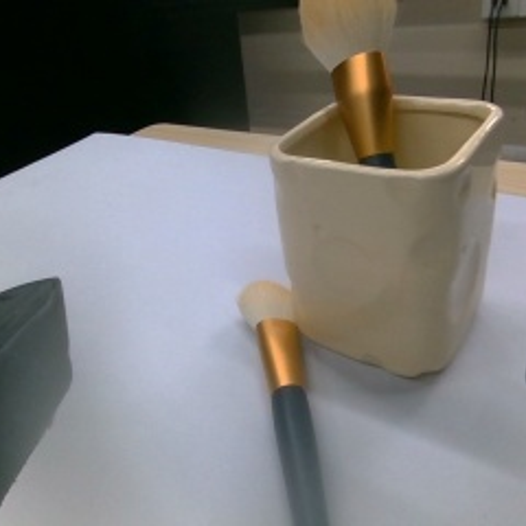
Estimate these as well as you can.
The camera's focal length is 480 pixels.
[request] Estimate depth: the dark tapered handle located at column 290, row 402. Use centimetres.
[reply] ~20.9 cm
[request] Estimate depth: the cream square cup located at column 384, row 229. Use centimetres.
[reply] ~18.0 cm
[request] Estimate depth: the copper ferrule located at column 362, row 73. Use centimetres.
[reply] ~21.5 cm
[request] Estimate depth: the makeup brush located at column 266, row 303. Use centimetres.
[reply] ~26.0 cm
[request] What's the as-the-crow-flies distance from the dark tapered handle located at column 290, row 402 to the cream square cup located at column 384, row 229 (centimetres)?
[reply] ~8.6 cm
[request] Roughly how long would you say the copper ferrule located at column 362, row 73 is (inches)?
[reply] ~1.7 in
